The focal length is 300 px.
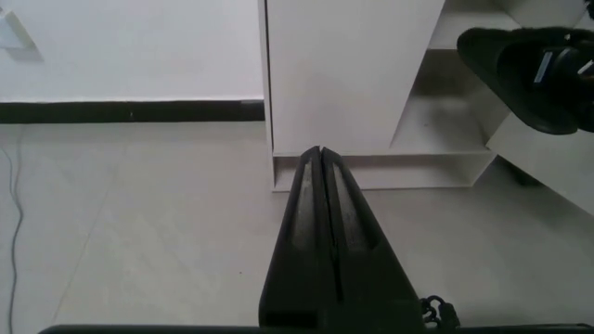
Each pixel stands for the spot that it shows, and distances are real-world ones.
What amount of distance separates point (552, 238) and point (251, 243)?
0.651 m

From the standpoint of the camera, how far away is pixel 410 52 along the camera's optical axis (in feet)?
1.399

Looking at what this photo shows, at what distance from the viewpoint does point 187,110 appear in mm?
759

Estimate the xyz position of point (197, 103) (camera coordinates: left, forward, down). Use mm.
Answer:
(240, 747, -167)

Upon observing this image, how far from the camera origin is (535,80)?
0.326 m

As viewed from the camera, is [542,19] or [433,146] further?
[433,146]

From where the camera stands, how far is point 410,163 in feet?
2.390

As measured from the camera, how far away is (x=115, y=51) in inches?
25.34

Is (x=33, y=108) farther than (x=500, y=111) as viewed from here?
Yes

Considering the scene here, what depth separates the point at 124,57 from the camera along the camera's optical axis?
0.654m

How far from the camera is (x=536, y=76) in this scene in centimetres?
32.5

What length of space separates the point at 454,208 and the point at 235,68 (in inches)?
23.32

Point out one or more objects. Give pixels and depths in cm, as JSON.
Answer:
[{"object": "black slippers", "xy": [538, 64], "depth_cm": 32.2}]

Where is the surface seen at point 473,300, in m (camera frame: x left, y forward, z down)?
(-0.338, 0.563, 0.243)

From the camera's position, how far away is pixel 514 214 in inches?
26.83

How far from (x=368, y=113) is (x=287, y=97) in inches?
5.60

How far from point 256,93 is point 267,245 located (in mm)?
368

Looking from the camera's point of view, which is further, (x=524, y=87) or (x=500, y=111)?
(x=500, y=111)
